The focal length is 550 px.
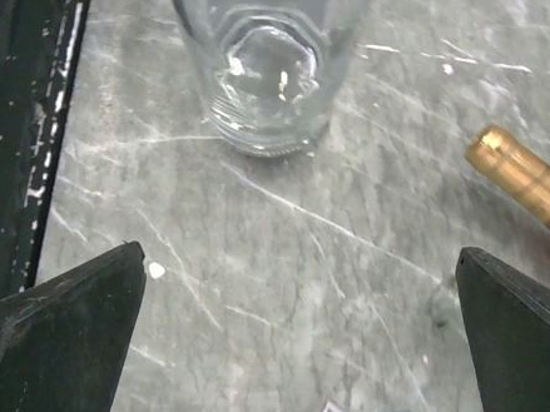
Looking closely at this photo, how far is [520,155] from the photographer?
0.305 metres

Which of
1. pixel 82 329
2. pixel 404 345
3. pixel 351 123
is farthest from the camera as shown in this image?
pixel 351 123

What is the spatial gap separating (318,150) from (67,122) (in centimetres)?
16.8

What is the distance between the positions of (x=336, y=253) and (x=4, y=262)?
20.8 cm

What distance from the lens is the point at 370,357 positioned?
347 mm

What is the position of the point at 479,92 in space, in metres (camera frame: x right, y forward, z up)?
(0.147, 0.378, 0.082)

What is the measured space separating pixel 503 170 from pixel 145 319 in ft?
0.773

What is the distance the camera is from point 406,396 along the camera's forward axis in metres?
0.344

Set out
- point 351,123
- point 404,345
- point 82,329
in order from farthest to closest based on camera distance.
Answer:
1. point 351,123
2. point 404,345
3. point 82,329

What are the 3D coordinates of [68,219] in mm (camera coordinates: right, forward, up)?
(-131, 358, -9)

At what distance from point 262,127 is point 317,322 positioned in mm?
130

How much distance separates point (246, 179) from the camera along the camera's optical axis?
364mm

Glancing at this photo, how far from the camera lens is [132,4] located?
382mm

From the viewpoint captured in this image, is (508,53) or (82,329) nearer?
(82,329)

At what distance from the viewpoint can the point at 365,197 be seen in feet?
1.194

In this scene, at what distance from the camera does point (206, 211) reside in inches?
14.18

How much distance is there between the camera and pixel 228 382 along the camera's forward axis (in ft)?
1.127

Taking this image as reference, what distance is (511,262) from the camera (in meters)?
0.359

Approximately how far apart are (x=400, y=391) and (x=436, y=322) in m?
0.050

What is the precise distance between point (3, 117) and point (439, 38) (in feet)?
0.996

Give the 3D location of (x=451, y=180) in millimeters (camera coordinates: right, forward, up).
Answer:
(122, 367, 17)

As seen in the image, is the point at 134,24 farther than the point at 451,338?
Yes

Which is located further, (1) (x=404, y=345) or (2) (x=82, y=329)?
(1) (x=404, y=345)
